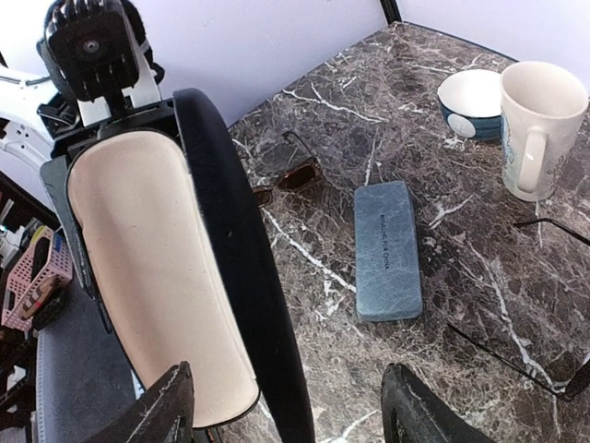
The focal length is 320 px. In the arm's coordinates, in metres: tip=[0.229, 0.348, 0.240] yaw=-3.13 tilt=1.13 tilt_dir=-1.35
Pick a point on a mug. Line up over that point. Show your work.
Mug: at (544, 96)
Spot straight below the gripper: (287, 382)
Offset right in the image: about 0.244 m
Offset up in the image: about 0.229 m
Image right, in the arm's axes = (cos(yaw), sin(yaw)) = (cos(-3.13), sin(-3.13)) = (-1.000, -0.012)
Image up, in the arm's axes = (-sin(yaw), cos(yaw)) = (0.012, -1.000)
Move = offset right * image right + offset up * image up = 0.244 * (-1.000, -0.012) + 0.229 * (0.012, -1.000) = (-0.241, -0.232) m
Goal = tip + move = (0.229, 0.348) + (-0.241, -0.232) = (-0.012, 0.116) m
Distance to move = sqrt((-0.241)^2 + (-0.232)^2) = 0.335 m
Already lined up (within 0.02 m)? 0.335 >= 0.02, so no
